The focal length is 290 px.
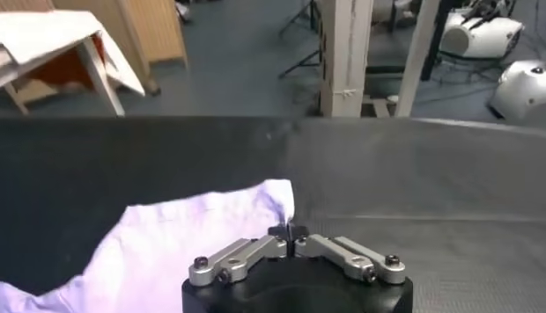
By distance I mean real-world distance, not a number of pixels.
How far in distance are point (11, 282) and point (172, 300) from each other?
18.1cm

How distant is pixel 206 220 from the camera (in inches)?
12.99

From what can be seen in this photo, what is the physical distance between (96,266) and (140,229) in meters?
0.055

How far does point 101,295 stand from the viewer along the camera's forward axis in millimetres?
269

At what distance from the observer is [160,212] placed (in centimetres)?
34.9

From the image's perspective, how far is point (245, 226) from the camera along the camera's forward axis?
317 mm

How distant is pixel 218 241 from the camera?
0.305m

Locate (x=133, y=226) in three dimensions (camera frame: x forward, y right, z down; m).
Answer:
(0.336, -0.161, 0.081)

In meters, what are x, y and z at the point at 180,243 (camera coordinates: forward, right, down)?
(0.311, -0.098, 0.093)

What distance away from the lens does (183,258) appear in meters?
0.295

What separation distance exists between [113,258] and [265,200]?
0.171 metres

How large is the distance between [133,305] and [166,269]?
1.60 inches

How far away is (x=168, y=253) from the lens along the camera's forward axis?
302mm

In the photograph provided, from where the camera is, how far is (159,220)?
339 mm

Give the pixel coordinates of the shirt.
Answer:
(201, 236)
